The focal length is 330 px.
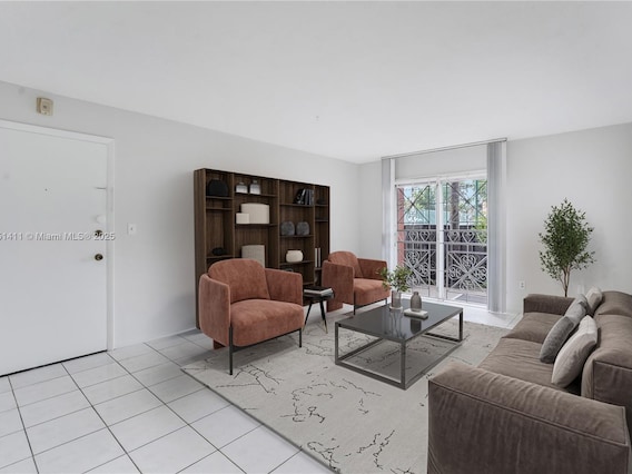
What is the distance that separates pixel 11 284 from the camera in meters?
3.01

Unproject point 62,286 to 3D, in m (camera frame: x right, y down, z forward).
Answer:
(-2.43, 0.48, 3.28)

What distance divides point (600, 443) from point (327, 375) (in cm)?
205

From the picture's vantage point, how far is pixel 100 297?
3496mm

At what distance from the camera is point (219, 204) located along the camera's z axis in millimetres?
4304

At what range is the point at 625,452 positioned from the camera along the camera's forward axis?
38.8 inches

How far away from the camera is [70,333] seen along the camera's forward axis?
332 cm

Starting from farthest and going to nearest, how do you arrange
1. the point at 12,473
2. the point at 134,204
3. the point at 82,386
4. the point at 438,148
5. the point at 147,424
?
the point at 438,148 > the point at 134,204 > the point at 82,386 > the point at 147,424 > the point at 12,473

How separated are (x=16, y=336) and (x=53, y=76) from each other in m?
2.28

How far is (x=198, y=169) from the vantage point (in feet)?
13.3

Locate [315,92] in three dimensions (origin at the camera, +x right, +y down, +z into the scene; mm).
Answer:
(-1, -1352, 3108)

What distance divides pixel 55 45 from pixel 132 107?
1190 millimetres

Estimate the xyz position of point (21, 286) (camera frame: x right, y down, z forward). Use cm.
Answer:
(-262, 44, 306)

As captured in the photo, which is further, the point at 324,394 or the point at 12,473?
the point at 324,394

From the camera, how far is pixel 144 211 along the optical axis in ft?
12.3

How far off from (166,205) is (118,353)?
5.41 ft

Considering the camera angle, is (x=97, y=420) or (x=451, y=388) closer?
(x=451, y=388)

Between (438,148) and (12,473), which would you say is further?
(438,148)

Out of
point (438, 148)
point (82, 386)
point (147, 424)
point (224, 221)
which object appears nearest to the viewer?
point (147, 424)

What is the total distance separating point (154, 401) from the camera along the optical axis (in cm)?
252

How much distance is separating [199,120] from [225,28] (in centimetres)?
201

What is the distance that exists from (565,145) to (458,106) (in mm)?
2066

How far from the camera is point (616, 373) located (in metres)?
1.27
